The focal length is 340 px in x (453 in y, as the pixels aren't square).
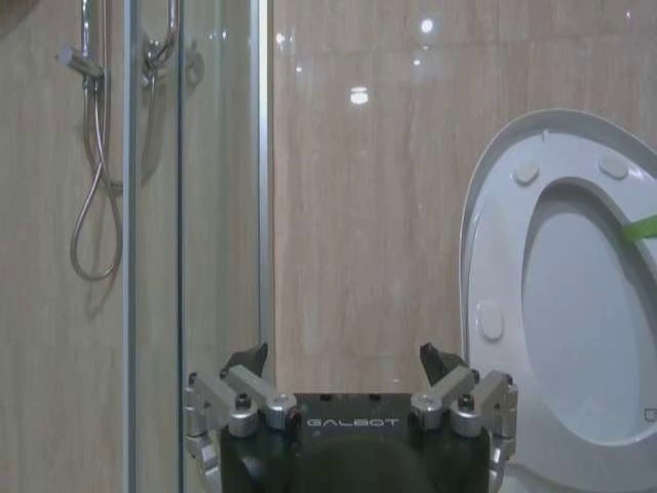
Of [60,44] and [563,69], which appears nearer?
[563,69]

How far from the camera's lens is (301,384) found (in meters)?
0.838

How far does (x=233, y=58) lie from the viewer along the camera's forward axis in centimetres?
75.4

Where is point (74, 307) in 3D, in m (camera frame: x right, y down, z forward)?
(-0.724, 0.121, 0.939)

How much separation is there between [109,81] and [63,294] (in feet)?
1.553

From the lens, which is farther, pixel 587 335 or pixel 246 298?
pixel 246 298

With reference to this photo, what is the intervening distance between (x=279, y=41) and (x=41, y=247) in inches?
32.37

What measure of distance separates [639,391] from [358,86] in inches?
29.12

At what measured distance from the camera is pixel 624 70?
794 mm

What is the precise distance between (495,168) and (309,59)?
1.833ft

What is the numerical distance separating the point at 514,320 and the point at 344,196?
19.01 inches

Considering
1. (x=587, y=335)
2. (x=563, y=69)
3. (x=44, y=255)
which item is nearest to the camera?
(x=587, y=335)

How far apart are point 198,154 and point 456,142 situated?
0.616 meters

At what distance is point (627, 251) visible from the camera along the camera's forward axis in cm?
52.5

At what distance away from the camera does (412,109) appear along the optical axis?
86.2 centimetres

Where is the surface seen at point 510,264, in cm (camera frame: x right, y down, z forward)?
(28.6, 1.6, 51.7)

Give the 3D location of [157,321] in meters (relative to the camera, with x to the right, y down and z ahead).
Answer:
(-0.240, 0.074, 0.462)

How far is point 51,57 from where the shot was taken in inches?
39.10

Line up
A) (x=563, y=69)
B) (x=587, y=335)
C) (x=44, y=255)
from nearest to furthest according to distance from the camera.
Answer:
(x=587, y=335) < (x=563, y=69) < (x=44, y=255)

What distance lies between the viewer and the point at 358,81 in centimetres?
88.8

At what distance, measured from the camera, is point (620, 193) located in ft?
1.703

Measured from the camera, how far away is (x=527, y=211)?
21.22 inches

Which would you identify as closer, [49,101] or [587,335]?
[587,335]
